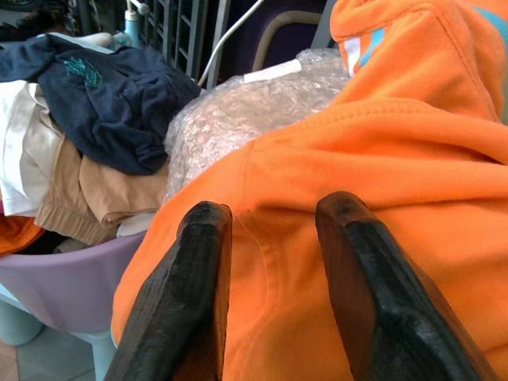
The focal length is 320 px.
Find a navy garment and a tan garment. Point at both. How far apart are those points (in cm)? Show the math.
Navy garment: at (113, 102), depth ≈ 36.3 cm
Tan garment: at (90, 196), depth ≈ 35.1 cm
Difference in the image plane ≈ 10.8 cm
Depth difference = 36.3 - 35.1 = 1.2 cm
Total distance = √(difference in the image plane² + depth difference²) = √(10.8² + 1.2²) = 10.9 cm
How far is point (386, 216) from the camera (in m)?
0.102
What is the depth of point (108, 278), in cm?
37.4
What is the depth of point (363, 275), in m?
0.065
